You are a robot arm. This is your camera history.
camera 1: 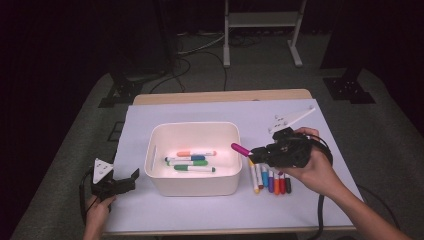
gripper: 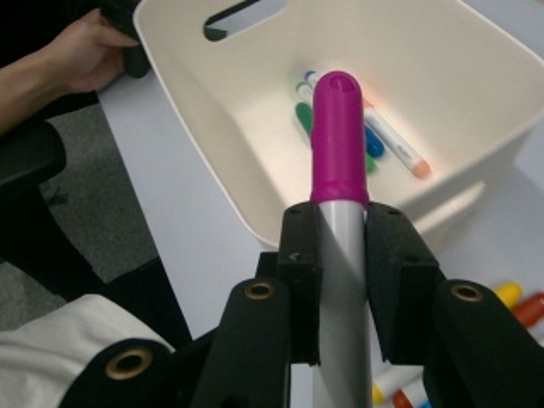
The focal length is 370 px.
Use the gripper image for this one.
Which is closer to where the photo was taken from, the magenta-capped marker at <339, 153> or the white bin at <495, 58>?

the magenta-capped marker

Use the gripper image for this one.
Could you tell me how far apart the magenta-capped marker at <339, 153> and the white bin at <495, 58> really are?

approx. 16.3cm

